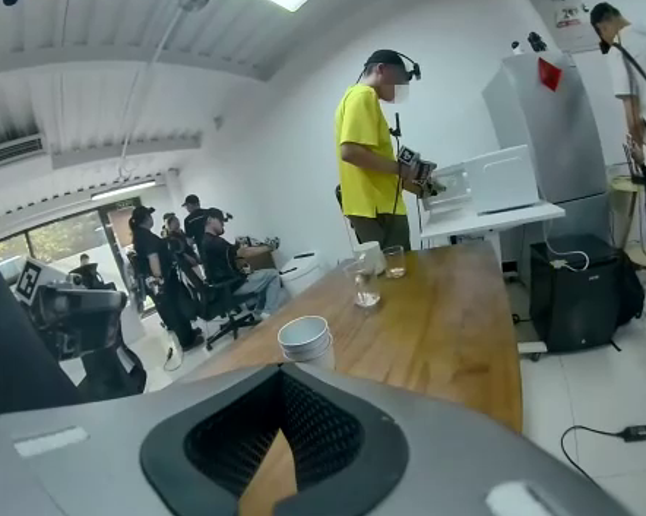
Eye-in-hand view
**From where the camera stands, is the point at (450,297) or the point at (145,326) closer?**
The point at (450,297)

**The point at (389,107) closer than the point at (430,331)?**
No

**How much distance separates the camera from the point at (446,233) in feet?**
2.9 feet

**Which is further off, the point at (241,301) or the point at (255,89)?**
The point at (255,89)

